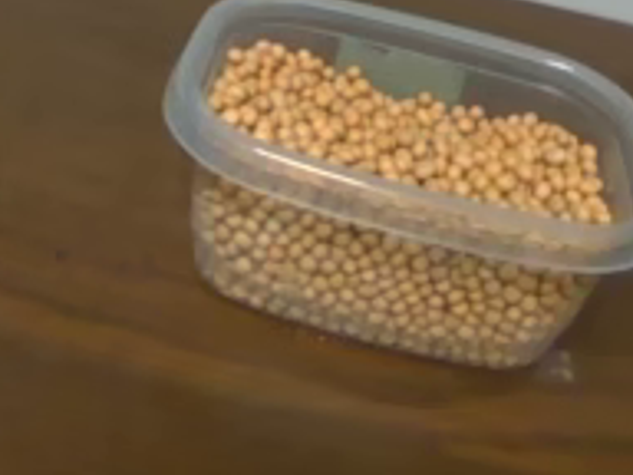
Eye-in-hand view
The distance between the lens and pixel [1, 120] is 41.1 cm.
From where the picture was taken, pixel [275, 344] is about 35.0 cm away.
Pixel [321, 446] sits 32.1 cm from the camera.
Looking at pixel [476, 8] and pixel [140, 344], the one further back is pixel [476, 8].
